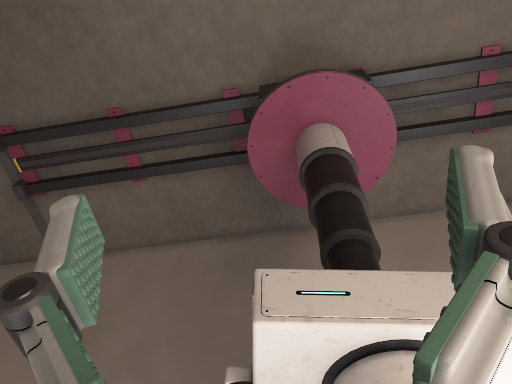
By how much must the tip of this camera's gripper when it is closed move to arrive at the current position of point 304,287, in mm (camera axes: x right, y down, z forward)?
(62, 125, 375)

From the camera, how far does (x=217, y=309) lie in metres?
1.433

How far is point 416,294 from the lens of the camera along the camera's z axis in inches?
20.54

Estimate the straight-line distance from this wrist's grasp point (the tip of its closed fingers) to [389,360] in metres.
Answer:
0.415

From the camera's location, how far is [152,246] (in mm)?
1832

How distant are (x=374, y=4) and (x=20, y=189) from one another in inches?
58.99

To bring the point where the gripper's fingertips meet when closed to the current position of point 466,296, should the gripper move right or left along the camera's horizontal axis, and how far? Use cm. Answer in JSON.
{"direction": "right", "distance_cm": 4.3}

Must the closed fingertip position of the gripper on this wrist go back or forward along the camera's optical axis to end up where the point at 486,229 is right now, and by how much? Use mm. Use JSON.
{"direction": "back", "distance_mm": 55}

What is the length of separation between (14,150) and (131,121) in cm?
51.7

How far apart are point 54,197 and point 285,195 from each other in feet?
3.348

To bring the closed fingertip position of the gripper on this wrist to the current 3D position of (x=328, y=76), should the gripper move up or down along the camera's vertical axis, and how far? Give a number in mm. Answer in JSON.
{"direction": "up", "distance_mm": 335}

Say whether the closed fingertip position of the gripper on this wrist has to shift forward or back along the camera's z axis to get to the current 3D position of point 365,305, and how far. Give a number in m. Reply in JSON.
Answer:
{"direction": "forward", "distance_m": 0.347}

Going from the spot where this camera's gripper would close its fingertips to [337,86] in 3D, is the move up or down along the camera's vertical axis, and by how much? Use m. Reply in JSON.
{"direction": "up", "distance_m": 0.310}

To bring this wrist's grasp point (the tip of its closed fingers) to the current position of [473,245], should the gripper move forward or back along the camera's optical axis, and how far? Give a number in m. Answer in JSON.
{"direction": "back", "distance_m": 0.051}

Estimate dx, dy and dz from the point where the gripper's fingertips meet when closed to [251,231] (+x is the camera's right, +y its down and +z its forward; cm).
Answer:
(-2.3, 17.4, 161.6)

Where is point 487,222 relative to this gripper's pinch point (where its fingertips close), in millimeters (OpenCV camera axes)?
(58, 6, -53)

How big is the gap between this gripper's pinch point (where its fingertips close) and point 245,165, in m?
1.437

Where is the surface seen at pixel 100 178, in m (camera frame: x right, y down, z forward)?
(-0.625, -0.054, 1.607)

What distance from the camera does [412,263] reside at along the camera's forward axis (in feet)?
4.789

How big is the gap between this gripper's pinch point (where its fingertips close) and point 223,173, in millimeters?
1476
